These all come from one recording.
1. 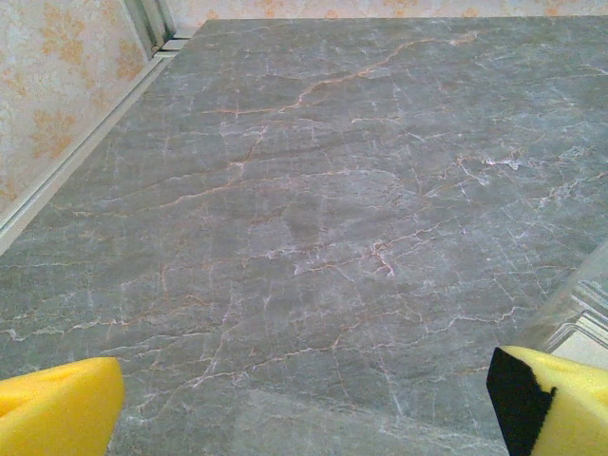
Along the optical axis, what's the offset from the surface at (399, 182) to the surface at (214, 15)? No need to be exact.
By about 21 cm.
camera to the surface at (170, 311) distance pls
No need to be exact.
Close to 19 cm.
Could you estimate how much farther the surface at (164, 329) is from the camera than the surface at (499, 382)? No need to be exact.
The surface at (164, 329) is farther by 9 cm.
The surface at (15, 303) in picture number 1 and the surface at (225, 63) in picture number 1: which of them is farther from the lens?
The surface at (225, 63) in picture number 1 is farther.
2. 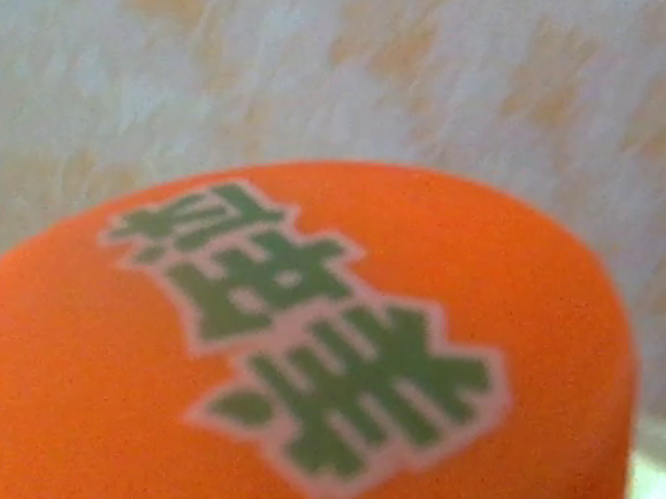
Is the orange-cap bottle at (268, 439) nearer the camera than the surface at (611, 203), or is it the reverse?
Should be the orange-cap bottle at (268, 439).
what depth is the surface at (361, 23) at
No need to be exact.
It's roughly 28 cm from the lens.
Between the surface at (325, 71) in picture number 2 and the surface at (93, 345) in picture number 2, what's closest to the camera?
The surface at (93, 345) in picture number 2 is the nearer one.
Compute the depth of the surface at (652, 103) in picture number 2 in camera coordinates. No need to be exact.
39 cm or so.
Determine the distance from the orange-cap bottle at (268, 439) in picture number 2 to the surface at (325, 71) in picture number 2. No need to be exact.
It's about 24 cm.
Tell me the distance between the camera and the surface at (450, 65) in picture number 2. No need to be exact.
The camera is 31 cm from the surface at (450, 65) in picture number 2.
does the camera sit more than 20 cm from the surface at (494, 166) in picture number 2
Yes.
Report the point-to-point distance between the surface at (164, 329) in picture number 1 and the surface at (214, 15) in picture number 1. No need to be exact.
Estimated: 39 cm.
